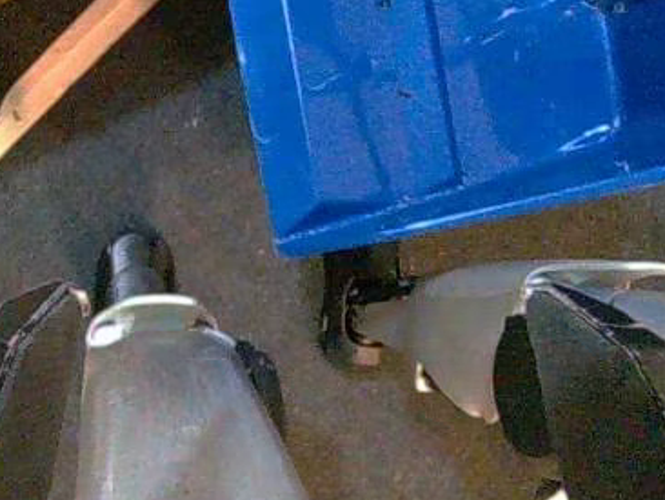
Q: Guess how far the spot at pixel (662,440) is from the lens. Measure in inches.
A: The camera is 3.2 in from the spot at pixel (662,440).
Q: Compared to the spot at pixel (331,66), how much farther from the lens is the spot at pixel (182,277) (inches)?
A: Roughly 7.5 in farther from the camera.
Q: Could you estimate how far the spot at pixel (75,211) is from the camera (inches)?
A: Approximately 24.4 in.
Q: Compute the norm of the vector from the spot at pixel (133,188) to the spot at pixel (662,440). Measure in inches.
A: About 23.4 in apart.
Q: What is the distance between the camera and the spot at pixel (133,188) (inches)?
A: The spot at pixel (133,188) sits about 24.9 in away.
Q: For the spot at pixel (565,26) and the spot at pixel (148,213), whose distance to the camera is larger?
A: The spot at pixel (148,213) is further.
